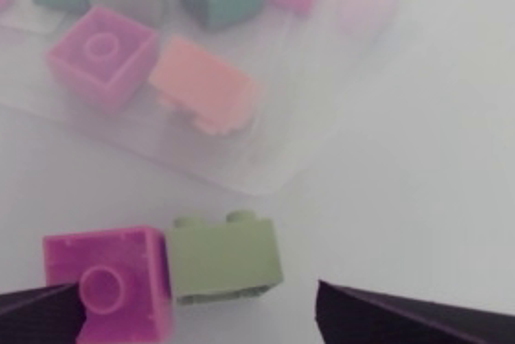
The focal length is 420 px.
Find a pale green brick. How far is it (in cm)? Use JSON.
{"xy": [223, 260], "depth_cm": 9.9}
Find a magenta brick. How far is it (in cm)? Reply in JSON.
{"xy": [109, 284], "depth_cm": 10.3}
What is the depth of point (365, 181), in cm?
16.1
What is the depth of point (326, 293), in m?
0.101
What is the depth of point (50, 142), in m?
0.158
